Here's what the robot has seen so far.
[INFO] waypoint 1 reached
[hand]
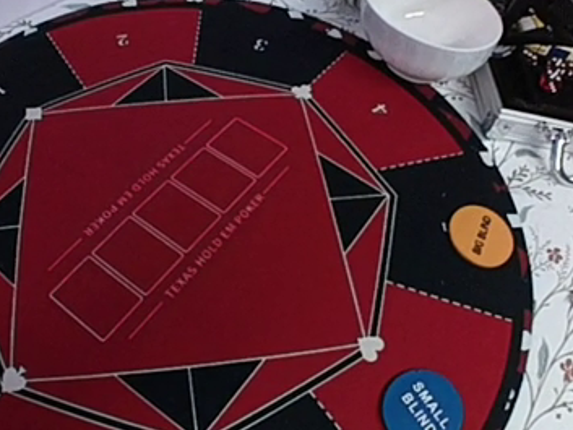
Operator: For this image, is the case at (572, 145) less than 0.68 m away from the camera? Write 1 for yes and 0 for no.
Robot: 1
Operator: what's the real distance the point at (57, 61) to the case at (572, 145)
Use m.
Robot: 0.43 m
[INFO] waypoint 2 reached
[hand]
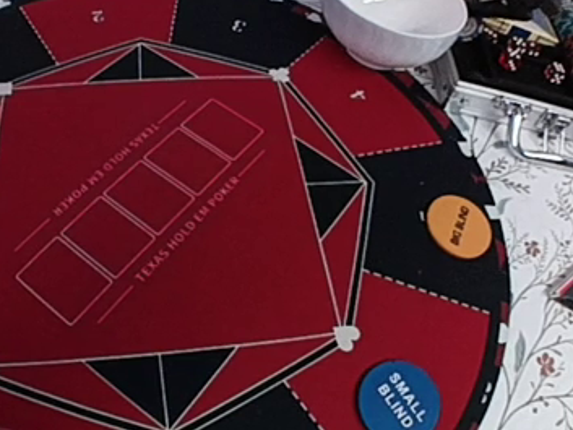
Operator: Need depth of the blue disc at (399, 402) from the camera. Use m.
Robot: 0.29 m
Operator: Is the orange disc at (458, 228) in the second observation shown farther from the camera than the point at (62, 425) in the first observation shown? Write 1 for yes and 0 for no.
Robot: 1
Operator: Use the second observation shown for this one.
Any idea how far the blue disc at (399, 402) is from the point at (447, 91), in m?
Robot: 0.25 m
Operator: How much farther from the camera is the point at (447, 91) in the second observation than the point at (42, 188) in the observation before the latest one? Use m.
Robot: 0.08 m
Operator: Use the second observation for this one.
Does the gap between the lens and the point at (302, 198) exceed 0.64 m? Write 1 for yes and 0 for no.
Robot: 0
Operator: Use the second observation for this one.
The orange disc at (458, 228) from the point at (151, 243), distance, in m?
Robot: 0.20 m
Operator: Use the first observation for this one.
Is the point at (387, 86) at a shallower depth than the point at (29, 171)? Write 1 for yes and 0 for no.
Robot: 0
